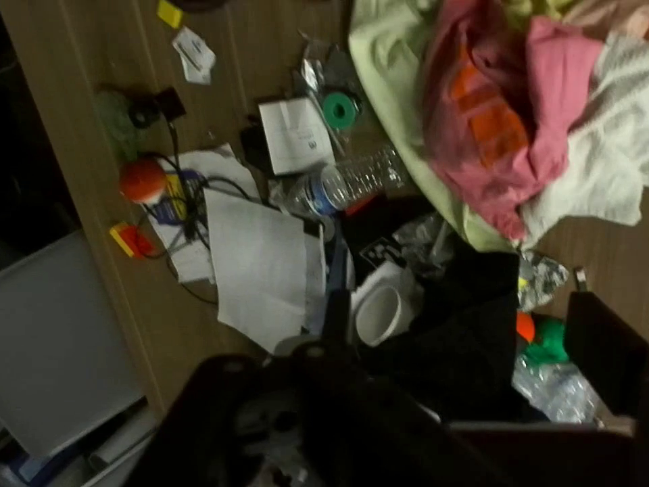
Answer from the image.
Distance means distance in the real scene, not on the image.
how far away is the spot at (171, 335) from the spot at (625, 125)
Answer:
100.9 cm
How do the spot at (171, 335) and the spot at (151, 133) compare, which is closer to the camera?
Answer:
the spot at (151, 133)
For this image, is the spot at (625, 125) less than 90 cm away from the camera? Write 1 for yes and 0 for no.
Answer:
1
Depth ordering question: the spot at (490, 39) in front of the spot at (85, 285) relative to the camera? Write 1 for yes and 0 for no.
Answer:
1
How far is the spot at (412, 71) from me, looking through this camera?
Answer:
59.7 cm
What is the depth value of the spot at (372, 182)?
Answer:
69.6 cm
